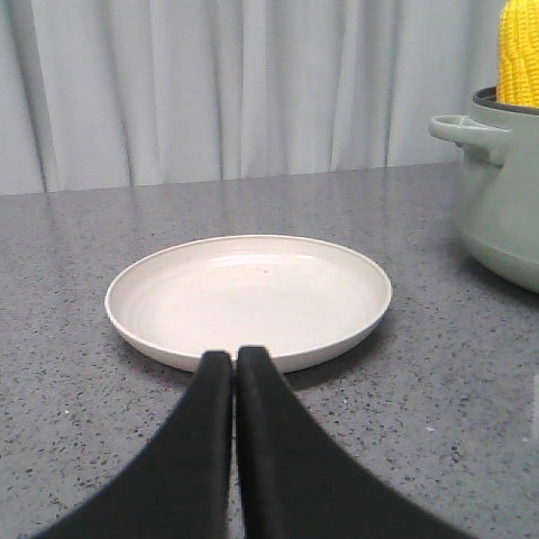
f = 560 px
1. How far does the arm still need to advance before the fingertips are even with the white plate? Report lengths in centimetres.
28.2 cm
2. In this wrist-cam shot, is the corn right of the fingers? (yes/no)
Yes
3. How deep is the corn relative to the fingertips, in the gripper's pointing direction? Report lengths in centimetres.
32.3 cm
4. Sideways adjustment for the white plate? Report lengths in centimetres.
1.7 cm to the right
